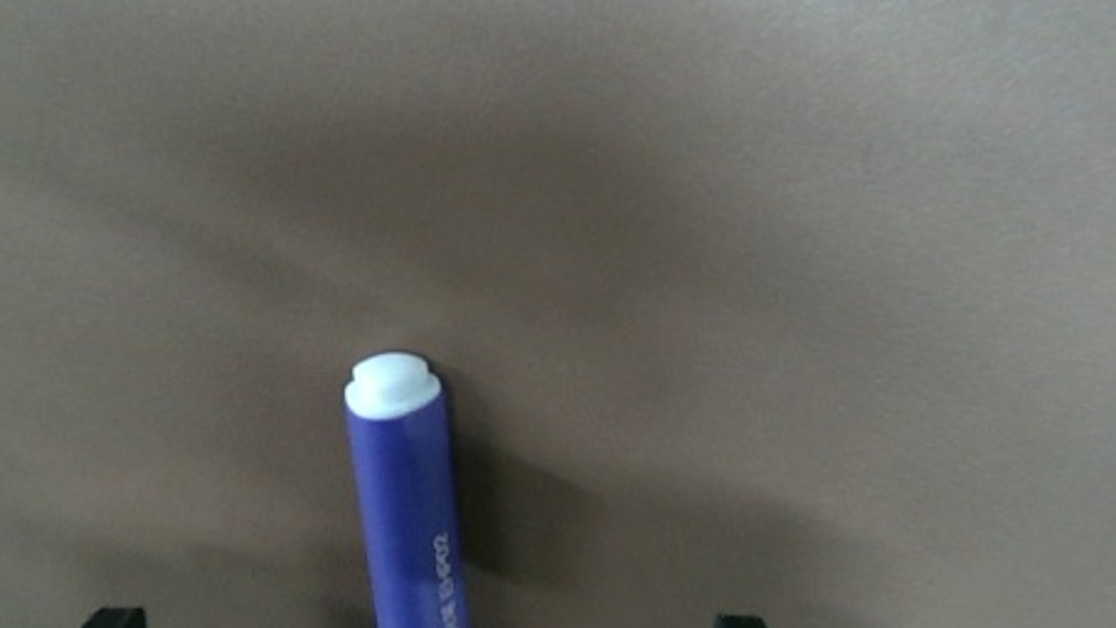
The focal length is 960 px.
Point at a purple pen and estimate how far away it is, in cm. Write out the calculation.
Position in the image: (395, 400)
Opposite edges: (375, 610), (463, 600)
Apparent size = √((463 - 375)² + (610 - 600)²) = 89 px
True size ≈ 1.5 cm
Distance = focal length × true size / apparent size = 960 × 1.5 / 89 = 16.2 cm
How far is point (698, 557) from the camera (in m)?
0.16
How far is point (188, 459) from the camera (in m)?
0.16
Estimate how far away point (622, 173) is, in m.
0.14
